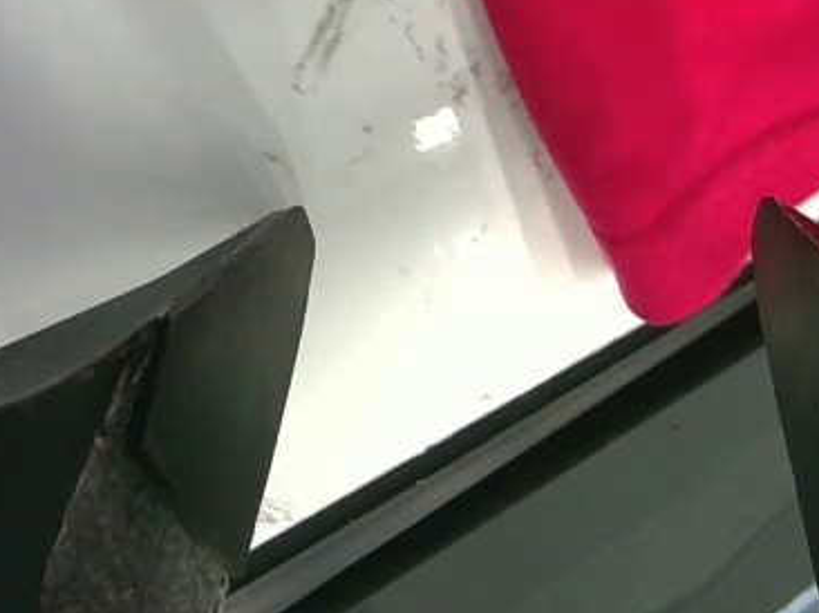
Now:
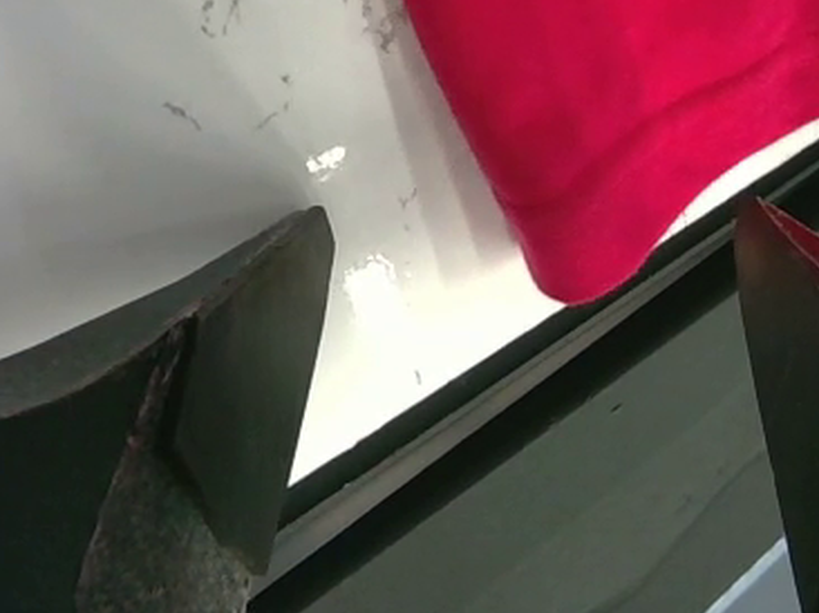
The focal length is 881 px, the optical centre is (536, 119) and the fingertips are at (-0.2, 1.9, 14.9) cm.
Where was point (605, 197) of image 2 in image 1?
[691, 225]
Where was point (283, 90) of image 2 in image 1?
[364, 139]
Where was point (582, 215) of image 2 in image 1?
[669, 242]
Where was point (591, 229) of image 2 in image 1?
[677, 255]
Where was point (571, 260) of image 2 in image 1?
[658, 285]
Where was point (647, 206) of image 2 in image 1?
[731, 233]
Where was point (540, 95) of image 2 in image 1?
[627, 132]
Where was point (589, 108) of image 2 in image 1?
[674, 142]
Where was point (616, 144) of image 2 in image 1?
[702, 174]
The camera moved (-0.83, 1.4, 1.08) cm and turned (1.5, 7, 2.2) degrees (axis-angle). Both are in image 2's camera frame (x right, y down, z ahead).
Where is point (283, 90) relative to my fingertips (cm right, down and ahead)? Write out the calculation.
Match in image 1: (364, 139)
Lens distortion: small
Without the rotation = (364, 139) rotated by (-1.5, -7, -2.2) degrees = (250, 172)
Shift in y = 172 − 90 = 82 px
Pixels from centre = 172 − 119 = 53 px
Depth = (focal length × move down − pixels from centre × move ahead) / shift = (881 × 1.4 − 53 × 1.08) / 82 = (1233.4 − 57.24) / 82 = 1176.16 / 82 = 14.3 cm
Right of the camera = (x − centre x) × depth / focal length = (283 − 536) × 14.3 / 881 = -4.1 cm
Down from the camera = (y − centre y) × depth / focal length = (90 − 119) × 14.3 / 881 = -0.5 cm
Offset = (right, down, depth) − fingertips = (-4.1, -0.5, 14.3) − (-0.2, 1.9, 14.9) = (-3.9, -2.4, -0.6) cm
Between the fingers? no
